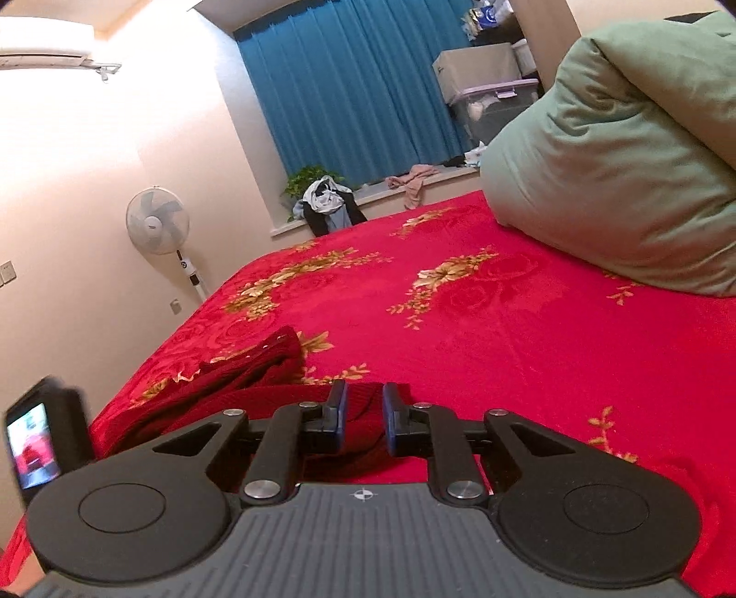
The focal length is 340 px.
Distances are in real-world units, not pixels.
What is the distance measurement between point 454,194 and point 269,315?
1413 millimetres

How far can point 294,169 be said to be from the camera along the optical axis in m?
2.525

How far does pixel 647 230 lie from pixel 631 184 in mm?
77

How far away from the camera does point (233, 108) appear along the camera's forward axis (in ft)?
6.149

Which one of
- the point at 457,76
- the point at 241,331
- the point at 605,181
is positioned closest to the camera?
the point at 605,181

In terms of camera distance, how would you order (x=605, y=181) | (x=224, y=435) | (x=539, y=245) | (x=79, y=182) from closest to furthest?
(x=224, y=435)
(x=605, y=181)
(x=539, y=245)
(x=79, y=182)

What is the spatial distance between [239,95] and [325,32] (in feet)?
2.766

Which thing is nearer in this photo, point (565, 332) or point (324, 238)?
point (565, 332)

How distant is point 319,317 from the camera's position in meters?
0.772

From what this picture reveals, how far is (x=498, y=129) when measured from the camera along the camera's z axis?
5.732 ft

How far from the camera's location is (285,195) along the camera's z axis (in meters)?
2.310

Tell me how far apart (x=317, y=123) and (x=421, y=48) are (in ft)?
3.260

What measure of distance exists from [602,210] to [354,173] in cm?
227.2

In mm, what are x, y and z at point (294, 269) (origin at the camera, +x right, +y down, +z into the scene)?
(-253, -140, 1221)

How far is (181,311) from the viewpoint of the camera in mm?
2153

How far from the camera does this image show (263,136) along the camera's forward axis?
2.237 metres

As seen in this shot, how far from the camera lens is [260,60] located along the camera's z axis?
2146mm

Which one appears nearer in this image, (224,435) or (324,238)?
(224,435)

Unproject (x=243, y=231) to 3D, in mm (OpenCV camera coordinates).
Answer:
(-778, -494, 2085)

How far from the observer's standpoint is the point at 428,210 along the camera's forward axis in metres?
1.388

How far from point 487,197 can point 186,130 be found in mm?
1945

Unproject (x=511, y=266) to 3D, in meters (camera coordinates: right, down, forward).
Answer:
(0.315, -0.090, 0.689)

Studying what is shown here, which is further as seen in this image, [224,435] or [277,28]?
[277,28]
